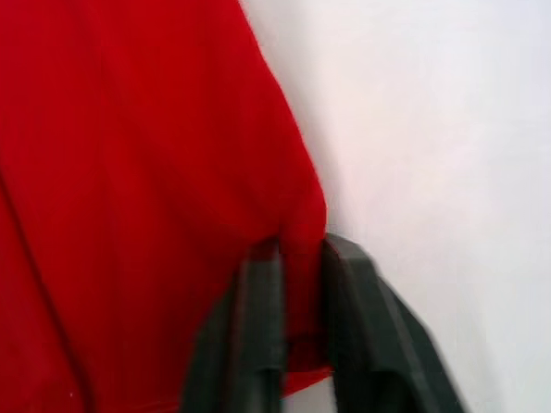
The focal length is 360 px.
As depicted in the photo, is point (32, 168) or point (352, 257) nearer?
point (352, 257)

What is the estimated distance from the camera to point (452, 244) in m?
0.095

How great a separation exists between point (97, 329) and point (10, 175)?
0.052 metres

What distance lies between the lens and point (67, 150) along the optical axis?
106mm

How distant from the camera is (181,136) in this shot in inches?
3.89

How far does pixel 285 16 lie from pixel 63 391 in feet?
0.402

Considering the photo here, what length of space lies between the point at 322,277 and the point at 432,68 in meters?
0.065

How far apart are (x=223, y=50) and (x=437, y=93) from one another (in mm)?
59

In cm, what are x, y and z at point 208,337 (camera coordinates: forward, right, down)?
(6.6, -1.2, 2.4)

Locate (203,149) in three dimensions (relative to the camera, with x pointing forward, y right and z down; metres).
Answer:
(0.097, -0.019, -0.015)

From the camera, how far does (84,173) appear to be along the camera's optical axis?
0.345 feet

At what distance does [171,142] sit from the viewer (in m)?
0.099

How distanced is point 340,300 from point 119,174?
0.234 feet

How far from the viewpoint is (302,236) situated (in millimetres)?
84

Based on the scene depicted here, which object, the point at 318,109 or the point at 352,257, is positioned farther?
the point at 318,109

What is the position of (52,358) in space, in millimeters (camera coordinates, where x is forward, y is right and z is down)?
(101, -63, 43)

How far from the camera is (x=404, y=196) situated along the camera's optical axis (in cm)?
9.7

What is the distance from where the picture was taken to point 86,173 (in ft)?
0.345

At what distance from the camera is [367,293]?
0.222 ft

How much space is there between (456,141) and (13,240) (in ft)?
0.424

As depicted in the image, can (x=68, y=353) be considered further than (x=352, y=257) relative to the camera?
Yes
